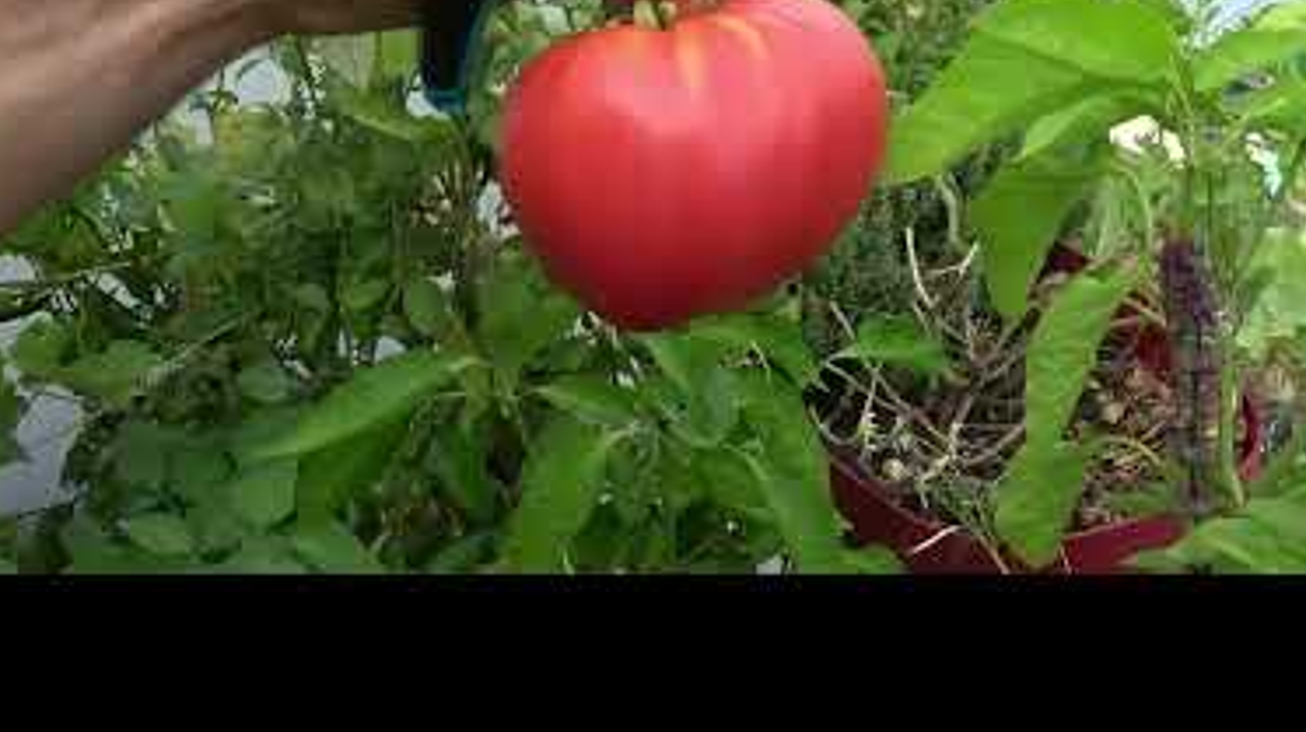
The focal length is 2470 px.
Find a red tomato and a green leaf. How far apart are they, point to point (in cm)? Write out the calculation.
Red tomato: pixel (695, 152), depth ≈ 70.1 cm
Green leaf: pixel (1027, 71), depth ≈ 72.8 cm
Difference across the image ≈ 10.0 cm
Depth difference = 72.8 − 70.1 = 2.7 cm
Straight-line distance = √(difference across the image² + depth difference²) = √(10.0² + 2.7²) = 10.4 cm
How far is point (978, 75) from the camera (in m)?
0.73
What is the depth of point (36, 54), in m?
0.81
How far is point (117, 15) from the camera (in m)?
0.80
